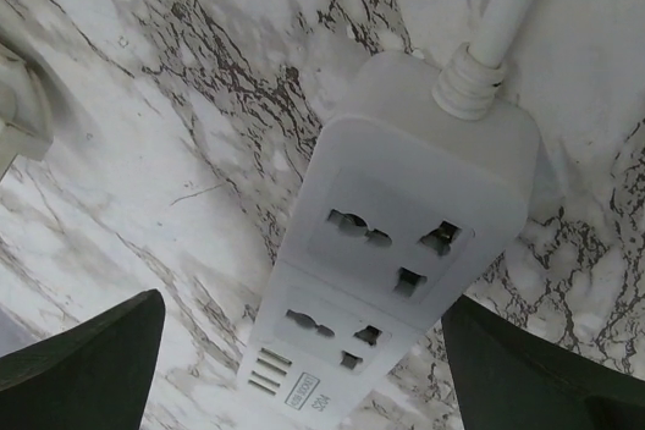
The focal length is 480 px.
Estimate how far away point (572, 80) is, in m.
0.107
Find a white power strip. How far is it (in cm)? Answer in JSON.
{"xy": [415, 192], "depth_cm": 10.4}
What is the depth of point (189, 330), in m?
0.263
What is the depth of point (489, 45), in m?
0.102
